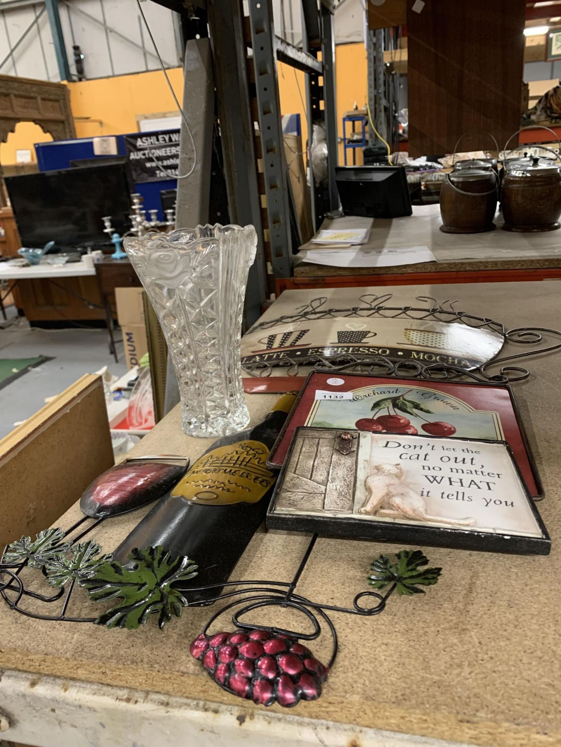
What's the z-distance of the white cat figure from the camera?
a: 34.6 cm b: 17.8 cm c: 9.2 cm d: 67.3 cm
d
What's the z-distance of the cut glass vase @ (200, 316) from the camera?
a: 140.5 cm b: 42.4 cm c: 77.2 cm d: 23.3 cm
c
What's the z-distance of the cat plaque @ (406, 491) from the camera?
a: 33.8 cm b: 67.6 cm
b
What's the z-distance of the point at (196, 150) from the camera?
a: 230.7 cm b: 53.6 cm c: 111.2 cm
c
What's the z-distance of the point at (308, 620) from the camera?
a: 129.1 cm b: 531.9 cm c: 63.6 cm d: 262.0 cm
c
What's the z-distance of the point at (211, 369) from the camera?
a: 78.6 cm b: 50.4 cm
a
Is it more than 100 cm from the camera to the point at (456, 577)?
a: Yes b: No
b
Estimate how far the point at (308, 620) lies from the white cat figure @ (397, 496) in the physical scene.
a: 6.1 cm b: 13.1 cm
b
